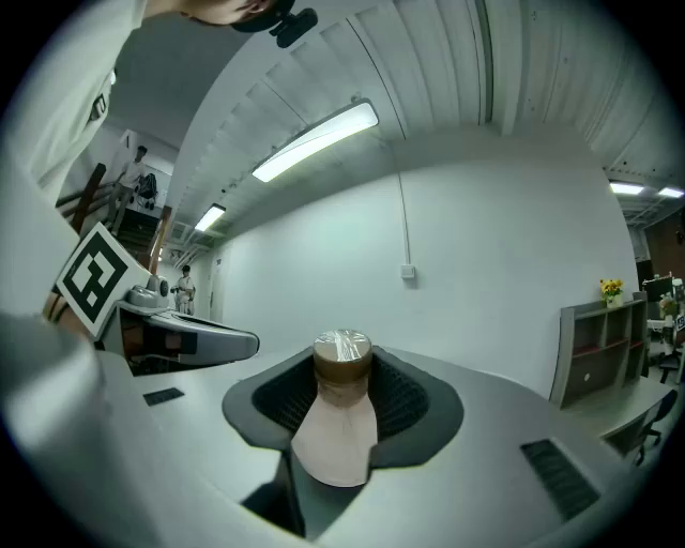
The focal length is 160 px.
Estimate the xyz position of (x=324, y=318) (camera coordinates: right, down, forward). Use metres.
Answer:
(-0.161, 0.431, 1.396)

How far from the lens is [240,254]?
2.640 metres

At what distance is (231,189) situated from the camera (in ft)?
6.877

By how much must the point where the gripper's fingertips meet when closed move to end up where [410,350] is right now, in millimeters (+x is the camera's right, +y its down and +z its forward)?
(460, 489, 869)

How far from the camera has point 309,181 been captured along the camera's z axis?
1.926 m

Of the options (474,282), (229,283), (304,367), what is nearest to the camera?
(304,367)

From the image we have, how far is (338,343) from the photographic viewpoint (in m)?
0.089

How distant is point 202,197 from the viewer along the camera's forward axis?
7.089 ft

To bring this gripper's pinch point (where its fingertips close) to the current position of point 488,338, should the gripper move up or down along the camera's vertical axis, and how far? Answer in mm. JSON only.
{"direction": "down", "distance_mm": 365}

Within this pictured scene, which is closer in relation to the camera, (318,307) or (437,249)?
(437,249)

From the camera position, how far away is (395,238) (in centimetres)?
118.6

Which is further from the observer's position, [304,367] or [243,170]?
[243,170]

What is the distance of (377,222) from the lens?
1.296m

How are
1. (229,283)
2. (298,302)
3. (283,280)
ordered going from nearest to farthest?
1. (298,302)
2. (283,280)
3. (229,283)

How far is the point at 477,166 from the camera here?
0.910m

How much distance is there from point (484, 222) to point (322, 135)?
1292 millimetres

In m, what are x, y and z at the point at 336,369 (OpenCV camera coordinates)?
(-0.003, 0.054, 0.079)

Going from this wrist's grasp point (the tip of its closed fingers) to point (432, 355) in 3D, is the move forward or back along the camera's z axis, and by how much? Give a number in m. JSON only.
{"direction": "forward", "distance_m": 0.786}

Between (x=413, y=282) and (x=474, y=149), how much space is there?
4.101 ft

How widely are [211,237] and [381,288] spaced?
15.496ft

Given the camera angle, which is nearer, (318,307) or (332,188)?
(318,307)

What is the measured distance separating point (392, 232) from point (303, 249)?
954 millimetres

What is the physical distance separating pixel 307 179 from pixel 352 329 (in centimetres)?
191.0

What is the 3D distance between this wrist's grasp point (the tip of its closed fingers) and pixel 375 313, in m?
1.116

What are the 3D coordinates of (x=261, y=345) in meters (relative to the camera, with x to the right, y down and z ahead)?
(-1.039, 0.965, 1.836)

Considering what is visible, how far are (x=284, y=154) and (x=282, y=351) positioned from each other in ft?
6.368

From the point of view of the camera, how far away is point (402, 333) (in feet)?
3.372
